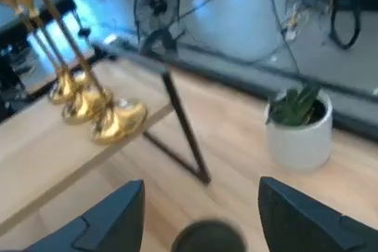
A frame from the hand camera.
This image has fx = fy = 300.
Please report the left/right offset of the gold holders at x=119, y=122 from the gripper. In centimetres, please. 6.9 centimetres left to line up with the gold holders at x=119, y=122.
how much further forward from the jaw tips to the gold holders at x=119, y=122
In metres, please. Close to 0.194 metres.
